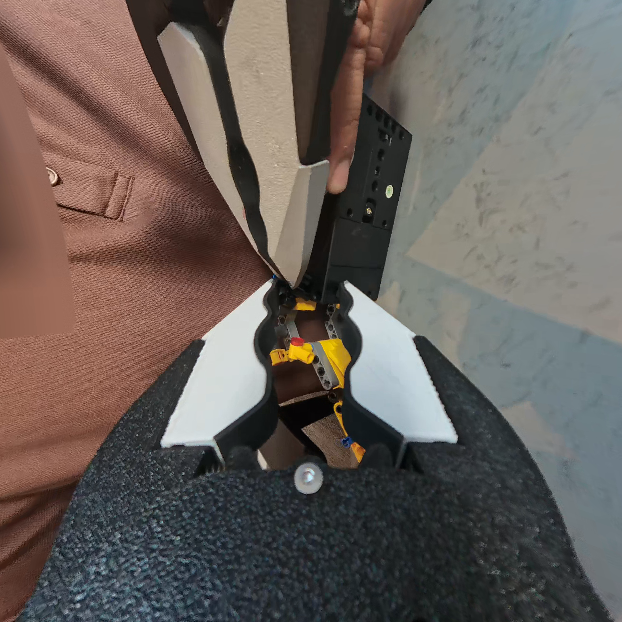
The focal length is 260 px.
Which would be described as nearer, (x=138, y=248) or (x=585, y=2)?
(x=585, y=2)

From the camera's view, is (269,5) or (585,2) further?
(585,2)

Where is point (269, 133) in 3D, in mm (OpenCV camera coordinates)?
(-13, -57, 83)

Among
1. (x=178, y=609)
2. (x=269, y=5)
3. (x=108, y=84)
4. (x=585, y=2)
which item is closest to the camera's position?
(x=178, y=609)

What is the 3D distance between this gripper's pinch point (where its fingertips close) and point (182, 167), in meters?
0.110

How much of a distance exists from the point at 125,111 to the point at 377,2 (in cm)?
14.5

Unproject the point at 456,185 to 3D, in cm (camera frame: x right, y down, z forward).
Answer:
(7.6, -6.6, 13.7)

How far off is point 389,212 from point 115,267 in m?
0.172

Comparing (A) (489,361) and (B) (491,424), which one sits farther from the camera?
(A) (489,361)

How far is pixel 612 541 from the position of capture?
0.092m

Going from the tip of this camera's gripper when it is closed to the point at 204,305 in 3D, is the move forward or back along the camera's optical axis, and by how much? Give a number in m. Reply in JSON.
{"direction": "forward", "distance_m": 0.026}

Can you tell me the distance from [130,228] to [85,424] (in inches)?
5.22

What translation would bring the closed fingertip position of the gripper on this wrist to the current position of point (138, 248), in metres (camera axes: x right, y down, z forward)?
(-0.105, -0.024, 0.007)

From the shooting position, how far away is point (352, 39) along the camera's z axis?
7.8 centimetres

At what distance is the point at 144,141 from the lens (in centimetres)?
15.5

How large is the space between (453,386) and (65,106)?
0.762ft

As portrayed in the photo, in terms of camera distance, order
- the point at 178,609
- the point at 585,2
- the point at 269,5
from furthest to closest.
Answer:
1. the point at 585,2
2. the point at 269,5
3. the point at 178,609

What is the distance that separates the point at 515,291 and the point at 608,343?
3.4 cm

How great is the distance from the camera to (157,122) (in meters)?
0.155

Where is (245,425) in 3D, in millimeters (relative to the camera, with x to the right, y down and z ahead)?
(-17, 29, 66)

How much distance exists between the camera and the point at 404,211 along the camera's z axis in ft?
0.546

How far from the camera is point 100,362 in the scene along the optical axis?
16.5cm

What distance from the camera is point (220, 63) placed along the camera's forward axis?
8.7 centimetres

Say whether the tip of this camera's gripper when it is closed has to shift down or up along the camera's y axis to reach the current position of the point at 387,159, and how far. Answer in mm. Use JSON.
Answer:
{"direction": "up", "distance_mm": 73}

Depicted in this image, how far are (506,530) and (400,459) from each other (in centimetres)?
2.2

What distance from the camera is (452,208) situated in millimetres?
139

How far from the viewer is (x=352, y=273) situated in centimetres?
15.8
